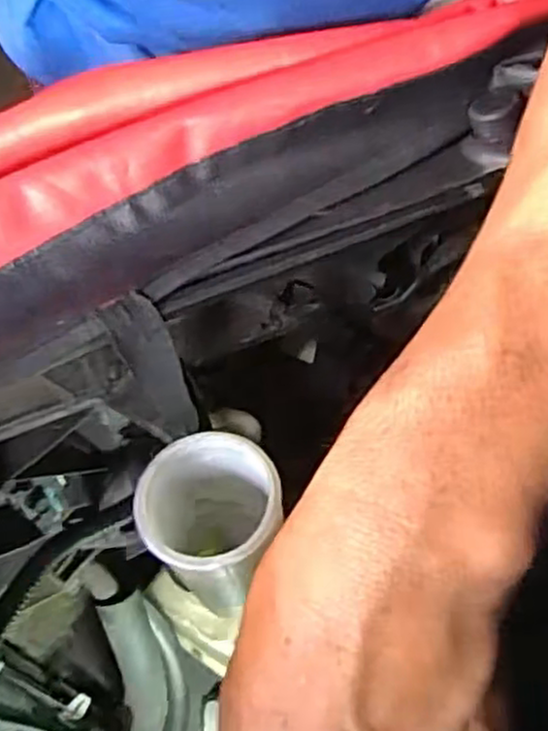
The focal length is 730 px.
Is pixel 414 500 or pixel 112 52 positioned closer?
pixel 414 500

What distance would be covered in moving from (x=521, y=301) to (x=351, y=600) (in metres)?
0.084

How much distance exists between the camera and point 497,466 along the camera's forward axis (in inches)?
6.81

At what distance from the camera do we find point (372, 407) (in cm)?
19.0

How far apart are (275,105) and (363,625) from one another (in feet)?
0.630

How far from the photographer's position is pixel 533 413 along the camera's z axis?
175 millimetres

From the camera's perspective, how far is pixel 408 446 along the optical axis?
17.8 cm

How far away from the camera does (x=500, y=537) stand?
6.77 inches

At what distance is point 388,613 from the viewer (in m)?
0.175

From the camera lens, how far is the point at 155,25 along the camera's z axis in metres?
0.354

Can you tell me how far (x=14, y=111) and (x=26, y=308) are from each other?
0.075 meters

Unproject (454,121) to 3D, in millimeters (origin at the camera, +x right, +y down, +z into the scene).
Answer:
(80, -107, 319)

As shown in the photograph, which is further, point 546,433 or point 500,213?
point 500,213

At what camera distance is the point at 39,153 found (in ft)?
0.914

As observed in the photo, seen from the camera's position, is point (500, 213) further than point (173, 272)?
No

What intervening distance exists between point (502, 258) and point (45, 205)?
161 mm

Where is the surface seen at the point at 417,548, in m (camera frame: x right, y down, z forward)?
(0.035, 0.044, 0.173)

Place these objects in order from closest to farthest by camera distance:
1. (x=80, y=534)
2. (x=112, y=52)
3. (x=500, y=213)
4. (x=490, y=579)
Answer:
1. (x=490, y=579)
2. (x=500, y=213)
3. (x=80, y=534)
4. (x=112, y=52)

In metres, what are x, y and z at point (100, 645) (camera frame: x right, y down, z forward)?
(-0.152, 0.248, 0.656)

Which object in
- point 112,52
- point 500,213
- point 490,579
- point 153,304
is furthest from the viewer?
point 112,52

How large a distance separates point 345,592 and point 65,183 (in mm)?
174

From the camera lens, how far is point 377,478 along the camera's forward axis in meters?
0.180

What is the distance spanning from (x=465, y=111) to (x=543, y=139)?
0.423 feet
